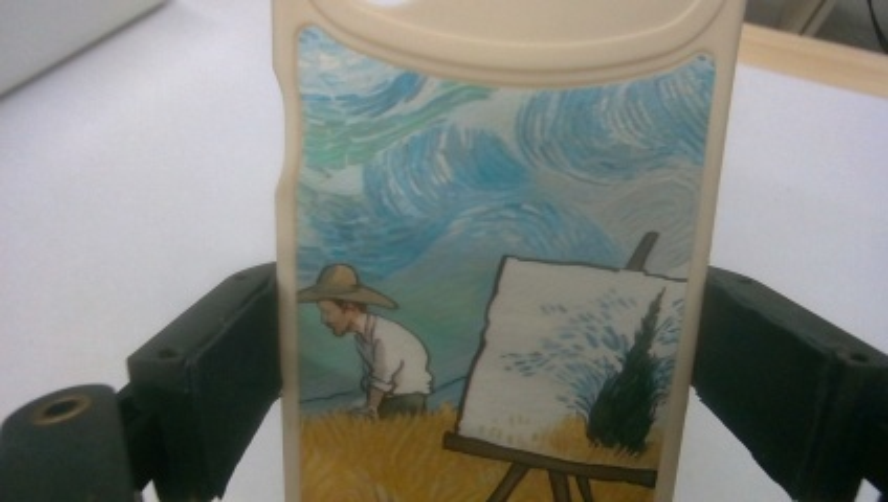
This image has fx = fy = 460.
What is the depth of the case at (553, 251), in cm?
7.6
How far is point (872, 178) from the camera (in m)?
0.240
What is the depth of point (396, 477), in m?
0.079
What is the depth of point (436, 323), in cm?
7.5
